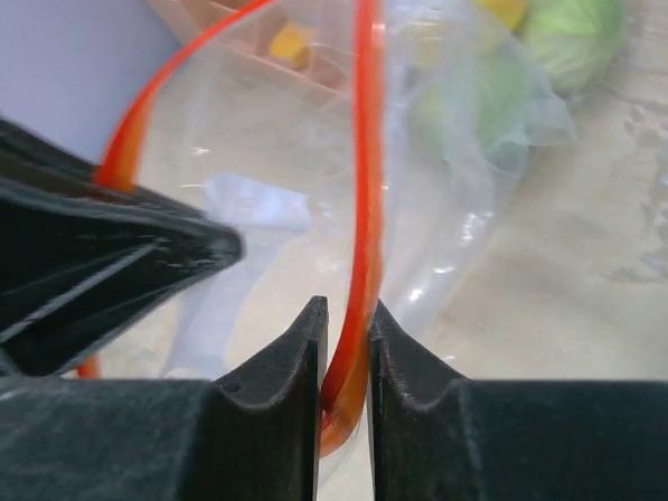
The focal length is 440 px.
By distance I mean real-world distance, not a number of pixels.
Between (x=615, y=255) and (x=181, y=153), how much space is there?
1.468 feet

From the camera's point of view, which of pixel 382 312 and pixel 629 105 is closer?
pixel 382 312

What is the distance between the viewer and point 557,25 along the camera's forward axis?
32.4cm

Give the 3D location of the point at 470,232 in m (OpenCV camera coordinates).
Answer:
(0.119, -0.016, 0.378)

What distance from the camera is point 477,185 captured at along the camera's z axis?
15.31 inches

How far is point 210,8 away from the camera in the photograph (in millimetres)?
494

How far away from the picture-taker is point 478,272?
365 millimetres

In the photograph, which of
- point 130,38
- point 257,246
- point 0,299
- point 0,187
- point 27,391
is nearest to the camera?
point 27,391

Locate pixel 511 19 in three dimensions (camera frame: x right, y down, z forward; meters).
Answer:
(0.132, -0.172, 0.323)

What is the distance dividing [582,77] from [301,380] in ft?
1.223

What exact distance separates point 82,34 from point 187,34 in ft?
0.367

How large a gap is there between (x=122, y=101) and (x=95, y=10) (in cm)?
10.2

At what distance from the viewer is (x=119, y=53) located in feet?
1.756

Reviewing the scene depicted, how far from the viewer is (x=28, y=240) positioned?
0.116 m

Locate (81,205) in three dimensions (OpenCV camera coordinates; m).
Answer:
(-0.065, -0.012, 0.115)

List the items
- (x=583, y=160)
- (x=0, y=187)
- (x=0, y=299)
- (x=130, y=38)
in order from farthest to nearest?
(x=130, y=38) → (x=583, y=160) → (x=0, y=299) → (x=0, y=187)

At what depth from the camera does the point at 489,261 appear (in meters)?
0.365

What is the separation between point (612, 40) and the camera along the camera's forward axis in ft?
1.108

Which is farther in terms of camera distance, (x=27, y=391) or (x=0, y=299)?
(x=0, y=299)

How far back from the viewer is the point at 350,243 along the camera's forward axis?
408 millimetres

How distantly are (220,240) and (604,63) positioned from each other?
1.166ft

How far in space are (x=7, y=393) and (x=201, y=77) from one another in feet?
1.870

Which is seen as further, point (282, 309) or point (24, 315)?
point (282, 309)
